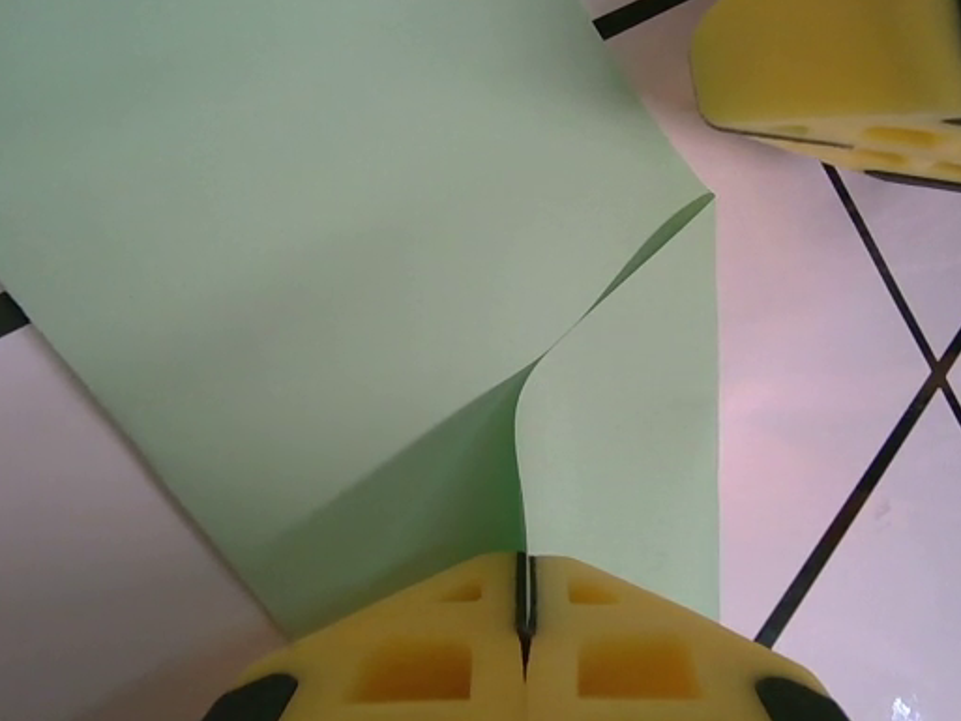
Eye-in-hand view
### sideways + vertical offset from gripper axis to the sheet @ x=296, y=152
3.0 centimeters left, 5.0 centimeters up.

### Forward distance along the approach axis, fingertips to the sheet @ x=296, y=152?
Approximately 2.6 centimeters.

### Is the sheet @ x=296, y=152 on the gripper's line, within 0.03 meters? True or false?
false

